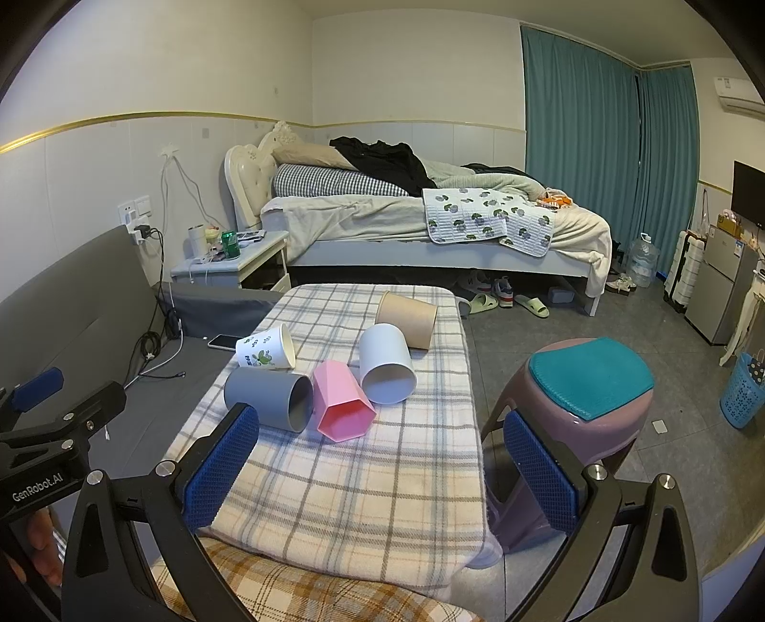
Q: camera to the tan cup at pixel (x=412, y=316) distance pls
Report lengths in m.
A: 0.437
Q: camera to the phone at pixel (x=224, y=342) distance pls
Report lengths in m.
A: 0.827
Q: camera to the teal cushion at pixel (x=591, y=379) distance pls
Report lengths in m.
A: 0.441
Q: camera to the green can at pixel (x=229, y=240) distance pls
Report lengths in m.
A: 0.984
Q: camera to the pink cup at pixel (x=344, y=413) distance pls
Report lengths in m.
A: 0.318
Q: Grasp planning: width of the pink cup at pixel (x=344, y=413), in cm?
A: 6.0
